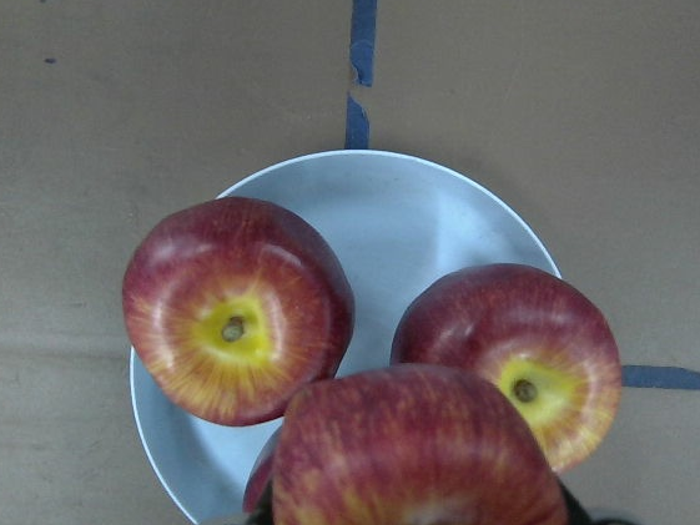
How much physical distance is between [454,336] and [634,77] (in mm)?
144

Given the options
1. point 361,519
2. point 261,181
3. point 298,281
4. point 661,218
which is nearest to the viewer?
point 361,519

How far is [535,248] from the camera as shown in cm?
22.9

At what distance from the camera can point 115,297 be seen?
25.0cm

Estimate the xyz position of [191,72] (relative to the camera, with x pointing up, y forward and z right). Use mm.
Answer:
(78, 239, -65)

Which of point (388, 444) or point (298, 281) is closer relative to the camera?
point (388, 444)

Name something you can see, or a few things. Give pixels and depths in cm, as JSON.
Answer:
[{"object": "plate", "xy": [424, 217], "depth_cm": 24.1}, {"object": "apple", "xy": [418, 480], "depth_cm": 10.7}]

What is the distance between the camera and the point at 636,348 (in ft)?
0.831

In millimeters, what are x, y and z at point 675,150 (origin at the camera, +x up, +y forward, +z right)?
(49, 244, 140)

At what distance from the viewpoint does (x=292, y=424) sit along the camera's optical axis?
122 mm

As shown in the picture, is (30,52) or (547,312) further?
(30,52)

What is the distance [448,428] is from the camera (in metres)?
0.111

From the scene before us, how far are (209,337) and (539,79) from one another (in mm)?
170

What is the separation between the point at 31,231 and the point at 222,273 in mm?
118

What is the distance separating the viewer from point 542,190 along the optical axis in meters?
0.245

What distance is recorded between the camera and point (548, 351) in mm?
183

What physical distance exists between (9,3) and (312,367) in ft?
0.635

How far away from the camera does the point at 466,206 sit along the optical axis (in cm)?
23.5
